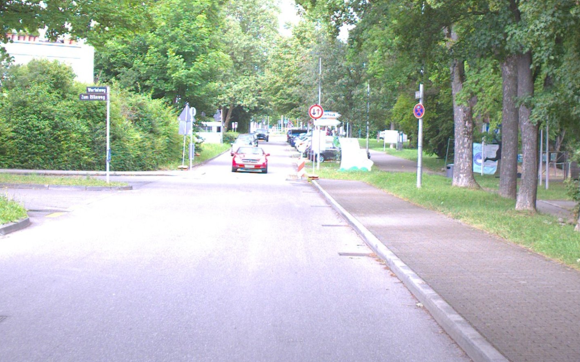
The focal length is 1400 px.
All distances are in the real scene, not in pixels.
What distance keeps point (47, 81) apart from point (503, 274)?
40038 millimetres

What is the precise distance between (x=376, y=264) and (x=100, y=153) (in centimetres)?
3829

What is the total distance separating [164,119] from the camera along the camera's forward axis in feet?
200

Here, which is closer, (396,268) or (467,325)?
(467,325)

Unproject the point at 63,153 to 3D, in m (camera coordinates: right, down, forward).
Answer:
(-8.59, -1.05, 53.15)

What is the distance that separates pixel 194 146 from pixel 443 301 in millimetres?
57474

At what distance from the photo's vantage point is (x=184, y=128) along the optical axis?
65728 millimetres

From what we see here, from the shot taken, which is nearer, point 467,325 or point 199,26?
point 467,325

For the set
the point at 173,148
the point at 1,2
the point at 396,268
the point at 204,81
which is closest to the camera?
the point at 396,268

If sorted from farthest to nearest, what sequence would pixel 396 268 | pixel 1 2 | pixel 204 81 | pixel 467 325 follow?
pixel 204 81
pixel 1 2
pixel 396 268
pixel 467 325

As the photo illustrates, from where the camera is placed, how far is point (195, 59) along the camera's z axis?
252 feet

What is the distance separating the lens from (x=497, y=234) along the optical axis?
22130mm

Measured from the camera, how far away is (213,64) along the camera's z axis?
3026 inches

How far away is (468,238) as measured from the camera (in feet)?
70.0

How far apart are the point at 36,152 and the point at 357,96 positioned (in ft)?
78.1

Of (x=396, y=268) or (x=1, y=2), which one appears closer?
(x=396, y=268)

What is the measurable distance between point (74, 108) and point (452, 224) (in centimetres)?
3084

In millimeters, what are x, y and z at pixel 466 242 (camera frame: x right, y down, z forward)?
(2574, 884, 20403)

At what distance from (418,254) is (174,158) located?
4571cm

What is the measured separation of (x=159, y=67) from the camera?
7769 cm

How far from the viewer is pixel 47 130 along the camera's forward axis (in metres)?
52.5

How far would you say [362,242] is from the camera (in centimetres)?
2184

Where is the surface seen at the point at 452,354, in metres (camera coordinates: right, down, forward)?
(1.20, 1.27, 10.32)
